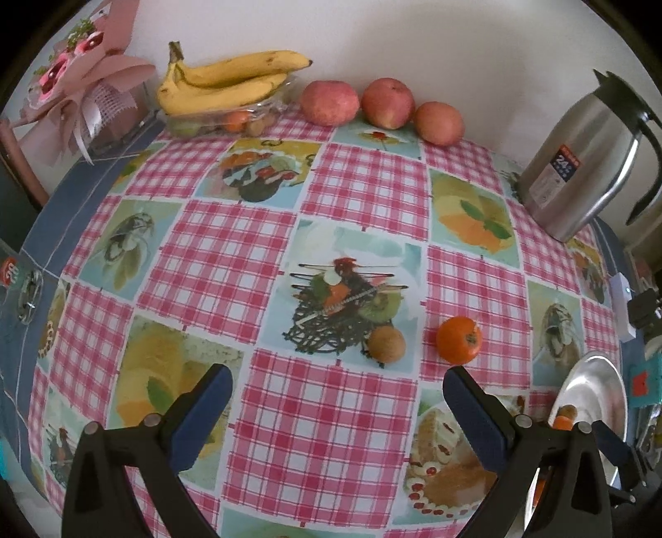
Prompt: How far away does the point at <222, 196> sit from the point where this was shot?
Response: 0.227 m

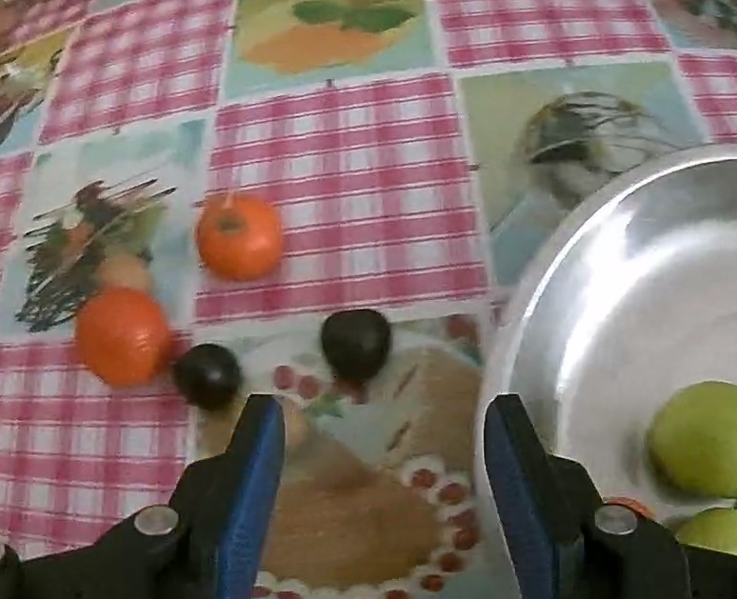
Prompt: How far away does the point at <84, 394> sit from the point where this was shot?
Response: 0.234 m

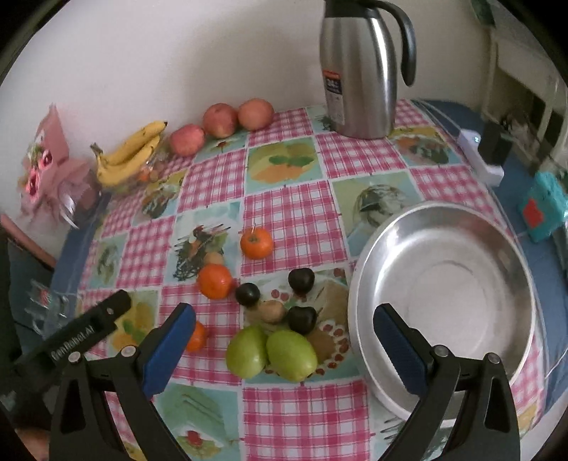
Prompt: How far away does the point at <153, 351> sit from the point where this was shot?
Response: 0.064 m

